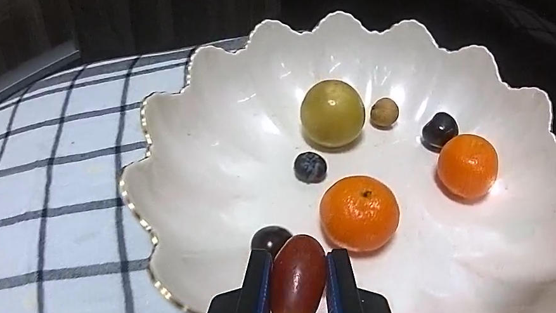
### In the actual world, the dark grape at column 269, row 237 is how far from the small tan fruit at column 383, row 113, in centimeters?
14.7 centimeters

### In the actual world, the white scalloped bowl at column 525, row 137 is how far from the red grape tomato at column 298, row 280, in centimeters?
23.0 centimeters

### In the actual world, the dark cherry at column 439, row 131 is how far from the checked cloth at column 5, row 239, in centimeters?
34.0 centimeters

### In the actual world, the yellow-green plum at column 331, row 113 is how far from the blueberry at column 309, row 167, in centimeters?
4.2 centimeters

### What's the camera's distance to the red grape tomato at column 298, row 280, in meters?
Close to 0.115 meters.

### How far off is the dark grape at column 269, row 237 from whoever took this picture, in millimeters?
Looks like 213 millimeters.

